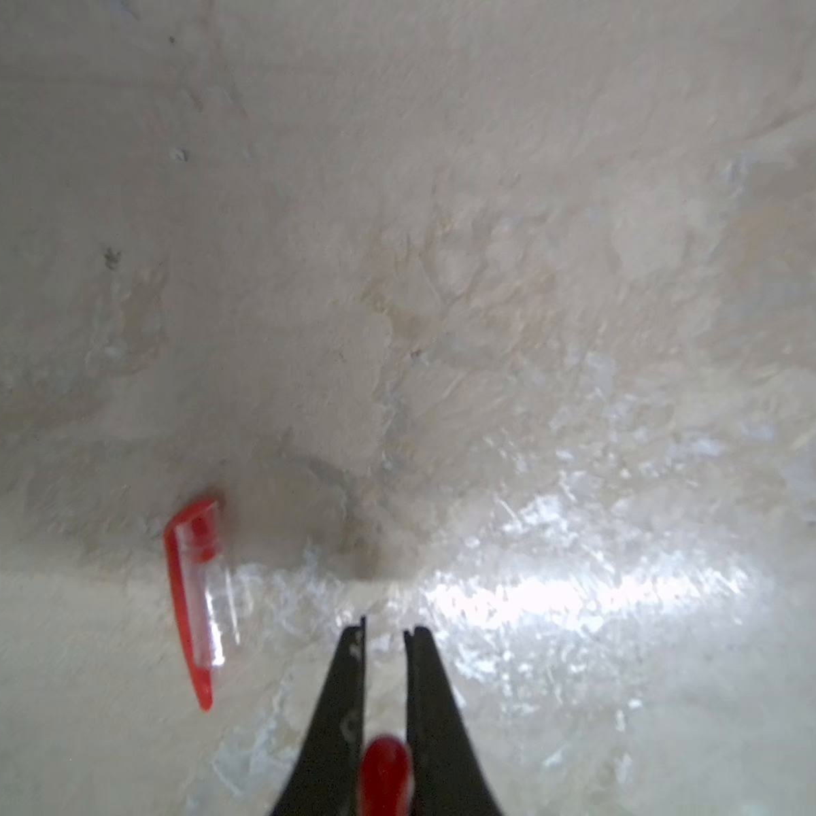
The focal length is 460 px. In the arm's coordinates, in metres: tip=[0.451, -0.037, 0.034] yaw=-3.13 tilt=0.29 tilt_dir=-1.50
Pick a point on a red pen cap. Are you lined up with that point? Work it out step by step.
Red pen cap: at (385, 770)
Going straight down, the gripper lands at: (386, 606)
Gap right in the picture ~ 0.000 m
Gap up in the picture ~ 0.011 m, after correcting for the viewing angle (in raw pixels, the point is below the landing spot)
Picture right, in the arm's axes = (cos(yaw), sin(yaw)) = (cos(-3.13), sin(-3.13)) = (-1.000, -0.012)
Picture up, in the arm's axes = (-sin(yaw), cos(yaw)) = (0.012, -1.000)
Move = gap right * picture right + gap up * picture up = 0.000 * (-1.000, -0.012) + 0.011 * (0.012, -1.000) = (0.000, -0.011) m
New position = tip + move = (0.451, -0.037) + (0.000, -0.011) = (0.451, -0.048) m
Distance to move = sqrt(0.000**2 + (-0.011)**2) = 0.011 m
Lined up (within 0.02 m)? 0.011 < 0.02, so yes
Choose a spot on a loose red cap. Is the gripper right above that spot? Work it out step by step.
Loose red cap: at (196, 587)
Going straight down, the gripper lands at: (386, 606)
Gap right in the picture ~ -0.043 m
Gap up in the picture ~ 0.008 m
Picture right, in the arm's axes = (cos(yaw), sin(yaw)) = (cos(-3.13), sin(-3.13)) = (-1.000, -0.012)
Picture up, in the arm's axes = (-sin(yaw), cos(yaw)) = (0.012, -1.000)
Move = gap right * picture right + gap up * picture up = -0.043 * (-1.000, -0.012) + 0.008 * (0.012, -1.000) = (0.043, -0.007) m
New position = tip + move = (0.451, -0.037) + (0.043, -0.007) = (0.494, -0.044) m
Distance to move = sqrt(0.043**2 + (-0.007)**2) = 0.044 m
Lined up (within 0.02 m)? 0.044 >= 0.02, so no
